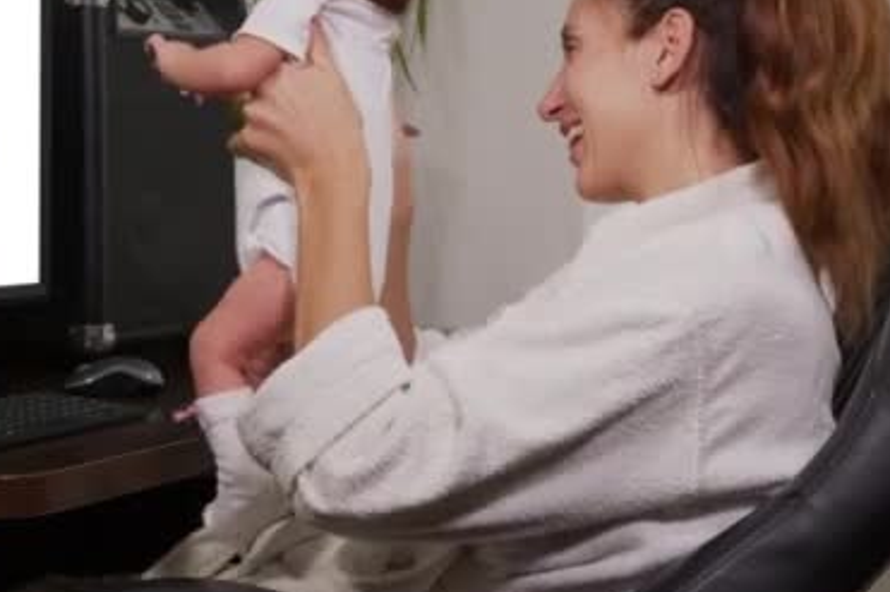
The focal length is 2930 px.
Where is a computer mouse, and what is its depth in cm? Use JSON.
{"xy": [116, 377], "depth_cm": 269.4}
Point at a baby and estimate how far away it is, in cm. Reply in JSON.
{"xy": [358, 20], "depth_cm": 234.9}
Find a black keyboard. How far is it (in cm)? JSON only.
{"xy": [3, 420], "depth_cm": 244.6}
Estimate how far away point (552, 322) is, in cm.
202.3
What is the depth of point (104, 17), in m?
2.94
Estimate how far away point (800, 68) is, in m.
2.02
